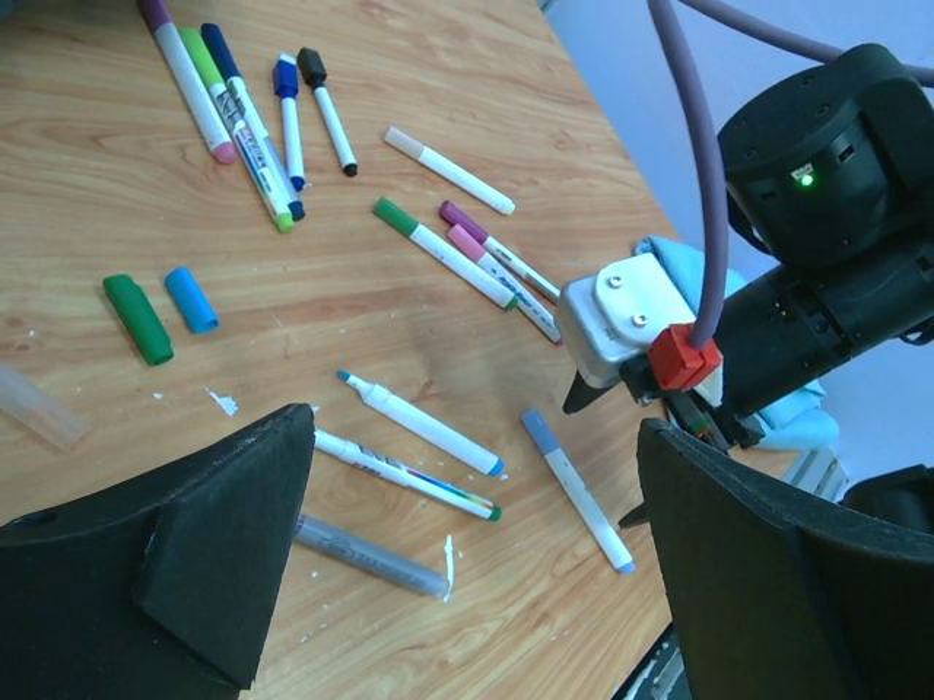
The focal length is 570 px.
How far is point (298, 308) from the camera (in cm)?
30.9
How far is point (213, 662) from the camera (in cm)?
9.6
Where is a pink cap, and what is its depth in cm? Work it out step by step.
Position in the image: (461, 239)
Edges: (451, 228), (480, 257)
Size in the image = sqrt((480 - 451)^2 + (257 - 228)^2) = 41 px
Actual size ≈ 3.0 cm
Distance from the camera = focal length * actual size / size in the image = 570 * 3.0 / 41 = 41.7 cm
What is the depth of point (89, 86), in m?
0.290
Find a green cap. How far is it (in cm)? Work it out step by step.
Position in the image: (384, 207)
Edges: (376, 202), (413, 230)
Size in the image = sqrt((413 - 376)^2 + (230 - 202)^2) = 46 px
Actual size ≈ 3.1 cm
Distance from the camera = focal length * actual size / size in the image = 570 * 3.1 / 46 = 38.4 cm
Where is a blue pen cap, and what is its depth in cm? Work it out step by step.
Position in the image: (183, 288)
Edges: (173, 272), (208, 331)
Size in the image = sqrt((208 - 173)^2 + (331 - 272)^2) = 69 px
Actual size ≈ 3.2 cm
Distance from the camera = focal length * actual size / size in the image = 570 * 3.2 / 69 = 26.4 cm
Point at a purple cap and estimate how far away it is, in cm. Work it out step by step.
Position in the image: (448, 212)
Edges: (441, 205), (485, 240)
Size in the image = sqrt((485 - 441)^2 + (240 - 205)^2) = 56 px
Actual size ≈ 4.2 cm
Distance from the camera = focal length * actual size / size in the image = 570 * 4.2 / 56 = 42.8 cm
